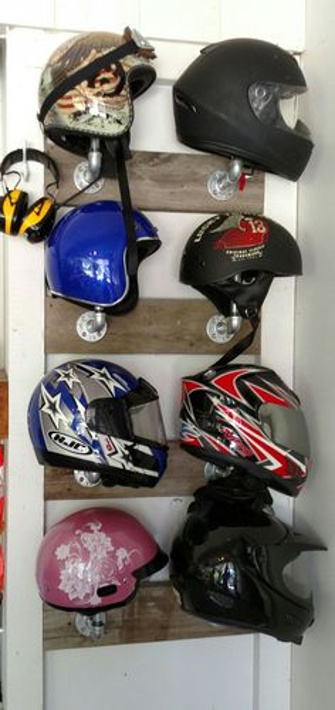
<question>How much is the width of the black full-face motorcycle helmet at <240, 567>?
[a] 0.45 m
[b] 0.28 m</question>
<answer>b</answer>
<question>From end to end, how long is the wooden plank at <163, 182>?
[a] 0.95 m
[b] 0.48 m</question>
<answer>b</answer>
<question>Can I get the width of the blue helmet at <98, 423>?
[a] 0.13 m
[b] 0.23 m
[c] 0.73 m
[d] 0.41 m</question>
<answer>b</answer>
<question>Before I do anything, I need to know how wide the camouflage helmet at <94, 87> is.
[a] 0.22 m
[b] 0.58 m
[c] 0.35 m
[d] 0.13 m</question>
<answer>a</answer>
